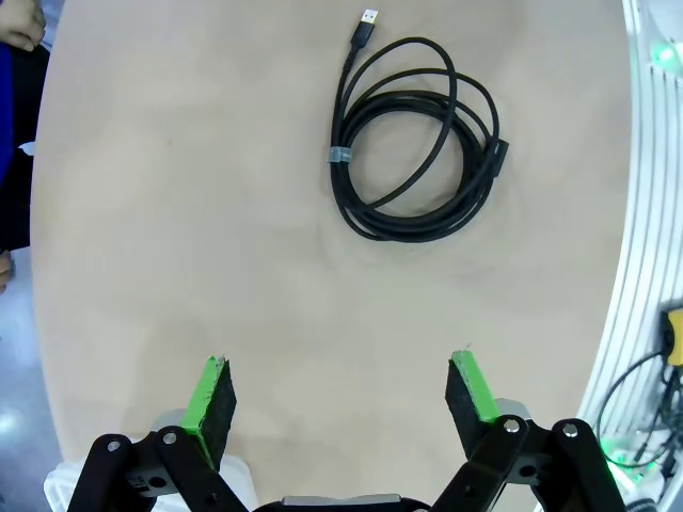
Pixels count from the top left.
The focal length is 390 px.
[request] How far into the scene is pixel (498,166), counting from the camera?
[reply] 0.284 m
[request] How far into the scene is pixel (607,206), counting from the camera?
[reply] 0.294 m
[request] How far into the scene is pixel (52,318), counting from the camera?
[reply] 0.339 m
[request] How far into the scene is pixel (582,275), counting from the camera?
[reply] 0.306 m
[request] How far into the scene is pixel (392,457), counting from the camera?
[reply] 0.343 m
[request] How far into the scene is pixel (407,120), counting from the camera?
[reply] 0.293 m
